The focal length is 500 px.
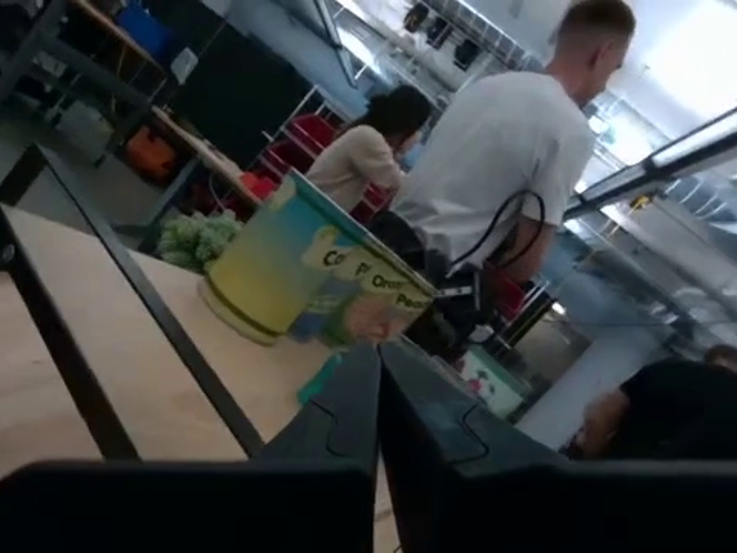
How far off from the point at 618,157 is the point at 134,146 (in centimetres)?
413.3

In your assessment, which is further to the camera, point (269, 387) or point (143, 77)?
point (143, 77)

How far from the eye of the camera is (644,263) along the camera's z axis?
15.333ft

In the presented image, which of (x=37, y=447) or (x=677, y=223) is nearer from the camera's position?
(x=37, y=447)

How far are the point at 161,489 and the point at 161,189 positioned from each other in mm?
4882

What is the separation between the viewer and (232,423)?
0.141m

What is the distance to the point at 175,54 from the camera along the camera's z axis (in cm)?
386.9

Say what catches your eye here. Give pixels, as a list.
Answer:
- table (134, 315)

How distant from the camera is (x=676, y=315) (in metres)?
4.672

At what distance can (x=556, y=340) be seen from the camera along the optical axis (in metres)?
4.801

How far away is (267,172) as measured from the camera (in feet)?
12.568

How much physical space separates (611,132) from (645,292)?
1.580 meters

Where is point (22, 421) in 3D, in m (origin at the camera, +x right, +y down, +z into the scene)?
(-0.224, 0.094, 0.304)

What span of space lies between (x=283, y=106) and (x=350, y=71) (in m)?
1.074

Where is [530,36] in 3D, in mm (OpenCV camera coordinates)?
(1250, -1869, 3945)

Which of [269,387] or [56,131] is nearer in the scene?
[269,387]

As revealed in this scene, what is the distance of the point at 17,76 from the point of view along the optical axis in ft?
11.162

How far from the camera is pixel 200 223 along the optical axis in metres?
0.652
